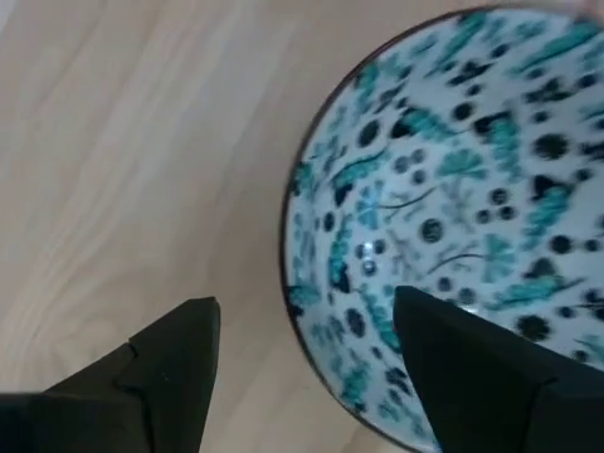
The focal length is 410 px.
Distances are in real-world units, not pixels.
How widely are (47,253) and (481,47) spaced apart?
6.40 inches

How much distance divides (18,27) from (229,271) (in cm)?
12.0

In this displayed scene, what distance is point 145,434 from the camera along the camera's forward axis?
0.057 metres

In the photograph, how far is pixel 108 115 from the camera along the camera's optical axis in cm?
14.8

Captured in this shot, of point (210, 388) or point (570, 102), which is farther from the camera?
point (570, 102)

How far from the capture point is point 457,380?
7.9 cm

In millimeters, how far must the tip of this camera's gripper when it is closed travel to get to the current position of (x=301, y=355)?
63

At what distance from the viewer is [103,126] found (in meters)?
0.148

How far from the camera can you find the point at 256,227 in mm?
159

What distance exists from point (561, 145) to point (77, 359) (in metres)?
0.192

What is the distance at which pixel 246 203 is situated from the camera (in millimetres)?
158

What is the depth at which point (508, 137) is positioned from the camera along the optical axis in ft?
0.497

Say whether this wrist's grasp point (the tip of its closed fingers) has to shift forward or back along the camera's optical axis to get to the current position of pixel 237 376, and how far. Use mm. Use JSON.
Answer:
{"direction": "forward", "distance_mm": 50}

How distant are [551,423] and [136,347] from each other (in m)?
0.065

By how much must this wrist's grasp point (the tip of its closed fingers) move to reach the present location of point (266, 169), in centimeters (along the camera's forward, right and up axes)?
(4.9, -1.4, 4.3)

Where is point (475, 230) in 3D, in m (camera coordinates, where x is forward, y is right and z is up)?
(0.162, 0.065, -0.002)

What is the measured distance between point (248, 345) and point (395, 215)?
0.076 m

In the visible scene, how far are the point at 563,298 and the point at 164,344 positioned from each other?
14.4 cm

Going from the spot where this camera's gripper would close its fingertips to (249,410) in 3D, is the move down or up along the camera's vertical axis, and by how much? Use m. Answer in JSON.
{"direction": "down", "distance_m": 0.054}

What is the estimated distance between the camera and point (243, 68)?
156mm

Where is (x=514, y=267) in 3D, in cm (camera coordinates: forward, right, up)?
(16.0, 7.9, -1.5)

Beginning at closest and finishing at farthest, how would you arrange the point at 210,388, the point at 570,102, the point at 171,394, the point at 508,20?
the point at 171,394
the point at 210,388
the point at 508,20
the point at 570,102

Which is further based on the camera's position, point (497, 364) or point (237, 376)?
point (237, 376)

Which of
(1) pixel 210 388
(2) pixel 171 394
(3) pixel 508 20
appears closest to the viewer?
(2) pixel 171 394

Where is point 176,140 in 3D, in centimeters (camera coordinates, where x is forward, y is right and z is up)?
(15.2, -4.8, 3.3)

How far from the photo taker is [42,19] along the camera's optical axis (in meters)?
0.142

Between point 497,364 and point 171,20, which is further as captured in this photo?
point 171,20
